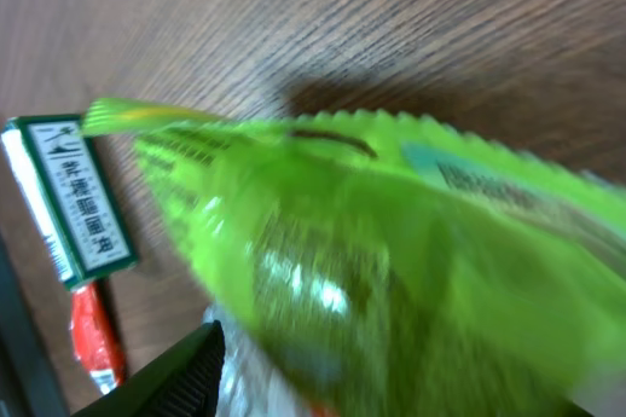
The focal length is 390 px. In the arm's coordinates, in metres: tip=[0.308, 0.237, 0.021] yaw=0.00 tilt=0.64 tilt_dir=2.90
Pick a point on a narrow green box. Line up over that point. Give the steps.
Narrow green box: at (52, 156)
Going straight down, the gripper lands at: (400, 288)
Offset right in the image ≈ -0.196 m
Offset up in the image ≈ 0.023 m
Image right, in the arm's axes = (cos(yaw), sin(yaw)) = (cos(0.00), sin(0.00)) = (1.000, 0.000)
Image up, in the arm's axes = (-sin(yaw), cos(yaw)) = (0.000, 1.000)
Move = offset right × image right + offset up × image up = -0.196 × (1.000, 0.000) + 0.023 × (0.000, 1.000) = (-0.196, 0.023) m
Goal = tip + move = (0.308, 0.237) + (-0.196, 0.023) = (0.112, 0.260) m
Length of the move = √((-0.196)² + 0.023²) = 0.197 m
Lined up already (within 0.02 m)? 0.197 ≥ 0.02, so no
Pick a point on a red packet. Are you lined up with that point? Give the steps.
Red packet: at (94, 343)
Going straight down, the gripper lands at: (400, 288)
Offset right in the image ≈ -0.220 m
Offset up in the image ≈ -0.111 m
Image right, in the arm's axes = (cos(yaw), sin(yaw)) = (cos(0.00), sin(0.00)) = (1.000, 0.000)
Image up, in the arm's axes = (-sin(yaw), cos(yaw)) = (0.000, 1.000)
Move = offset right × image right + offset up × image up = -0.220 × (1.000, 0.000) + (-0.111) × (0.000, 1.000) = (-0.220, -0.111) m
Goal = tip + move = (0.308, 0.237) + (-0.220, -0.111) = (0.088, 0.126) m
Length of the move = √((-0.220)² + (-0.111)²) = 0.246 m
Lined up (within 0.02 m)? 0.246 ≥ 0.02, so no
